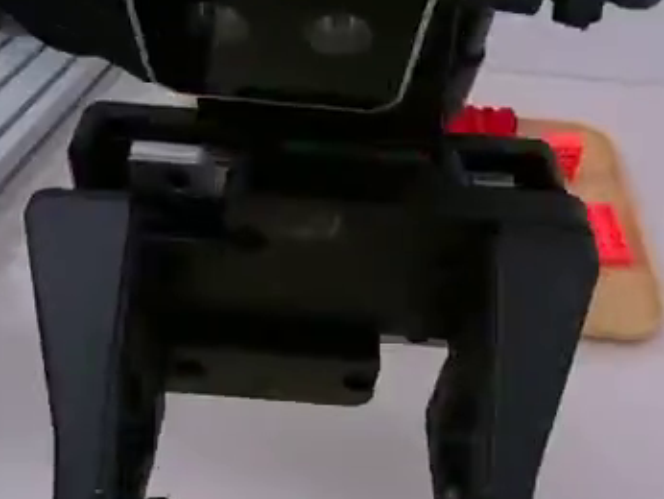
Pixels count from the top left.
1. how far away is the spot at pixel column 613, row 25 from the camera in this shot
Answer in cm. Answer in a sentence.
The picture puts the spot at pixel column 613, row 25 at a depth of 74.1 centimetres.
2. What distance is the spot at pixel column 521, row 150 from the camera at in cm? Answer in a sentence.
Along the camera's viewing axis, the spot at pixel column 521, row 150 is 15.7 centimetres out.
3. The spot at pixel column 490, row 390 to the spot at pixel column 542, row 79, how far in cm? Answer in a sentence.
The distance of the spot at pixel column 490, row 390 from the spot at pixel column 542, row 79 is about 70.0 centimetres.
